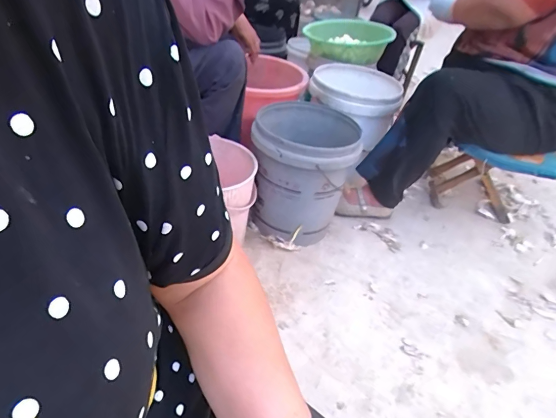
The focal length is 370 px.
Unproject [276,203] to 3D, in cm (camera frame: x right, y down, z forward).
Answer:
(-0.3, -1.4, 101.2)

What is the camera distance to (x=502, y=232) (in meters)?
1.282

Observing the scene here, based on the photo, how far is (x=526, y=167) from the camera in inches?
44.31

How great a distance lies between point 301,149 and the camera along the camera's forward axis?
2.935 ft

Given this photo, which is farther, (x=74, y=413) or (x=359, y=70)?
(x=359, y=70)

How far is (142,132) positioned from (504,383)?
97.4 centimetres

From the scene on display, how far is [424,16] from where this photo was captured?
146.9cm

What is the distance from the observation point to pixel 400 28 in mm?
1710

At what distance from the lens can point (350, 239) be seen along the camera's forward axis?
1.168 m

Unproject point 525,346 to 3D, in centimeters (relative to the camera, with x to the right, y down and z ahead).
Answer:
(62.1, 34.4, 92.0)

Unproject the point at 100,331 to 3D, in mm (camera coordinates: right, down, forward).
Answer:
(-69, 48, 142)

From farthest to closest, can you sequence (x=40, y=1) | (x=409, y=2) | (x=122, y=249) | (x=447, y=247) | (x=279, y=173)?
(x=409, y=2), (x=447, y=247), (x=279, y=173), (x=122, y=249), (x=40, y=1)

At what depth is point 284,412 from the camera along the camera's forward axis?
25.6 centimetres

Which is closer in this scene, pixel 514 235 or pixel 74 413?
pixel 74 413

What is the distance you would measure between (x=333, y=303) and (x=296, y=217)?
25.4cm

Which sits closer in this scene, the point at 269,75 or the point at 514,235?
the point at 514,235

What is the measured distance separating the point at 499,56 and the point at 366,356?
92.1cm

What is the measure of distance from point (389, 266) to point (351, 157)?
1.197 ft

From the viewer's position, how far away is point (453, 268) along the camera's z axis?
44.09 inches

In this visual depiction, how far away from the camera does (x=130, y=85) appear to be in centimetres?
16.1

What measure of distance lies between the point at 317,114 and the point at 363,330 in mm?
630

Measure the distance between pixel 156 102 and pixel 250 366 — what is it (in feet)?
0.635

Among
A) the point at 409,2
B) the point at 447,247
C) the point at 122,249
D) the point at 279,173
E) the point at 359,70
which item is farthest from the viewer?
the point at 409,2
